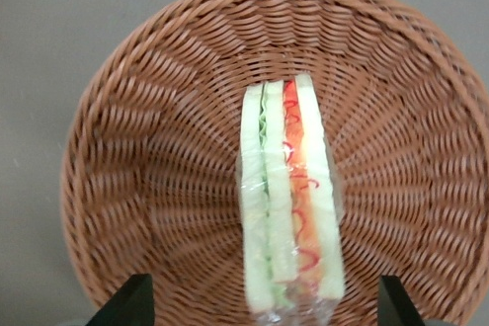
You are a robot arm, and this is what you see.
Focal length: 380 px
Toward which side of the frame must the sandwich seen at (287, 200) be moved to get to the basket seen at (165, 84)? Say left or right.

left

To head to the basket seen at (165, 84), should the sandwich seen at (287, 200) move down or up in the image?

up

